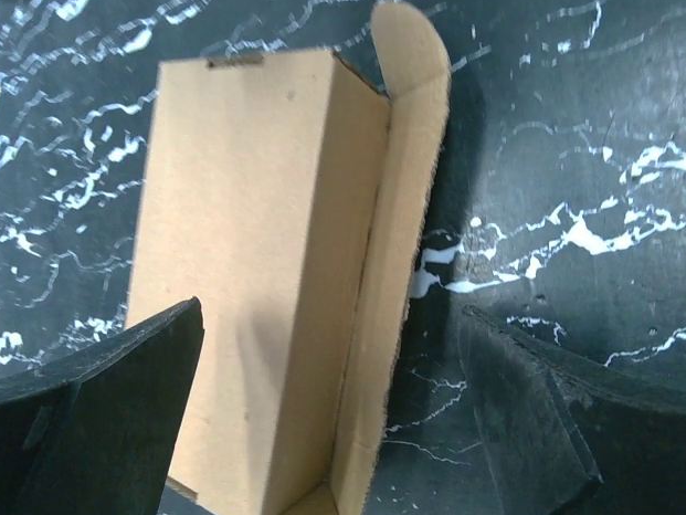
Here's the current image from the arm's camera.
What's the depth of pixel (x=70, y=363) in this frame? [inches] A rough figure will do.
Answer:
4 inches
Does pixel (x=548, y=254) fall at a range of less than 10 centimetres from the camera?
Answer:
no
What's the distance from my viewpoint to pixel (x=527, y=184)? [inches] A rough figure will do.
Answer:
7 inches
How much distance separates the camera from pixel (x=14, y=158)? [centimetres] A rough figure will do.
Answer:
35 centimetres
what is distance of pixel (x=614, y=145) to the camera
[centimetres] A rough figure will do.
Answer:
16 centimetres
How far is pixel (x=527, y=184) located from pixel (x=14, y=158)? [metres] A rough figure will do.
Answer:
0.39 metres
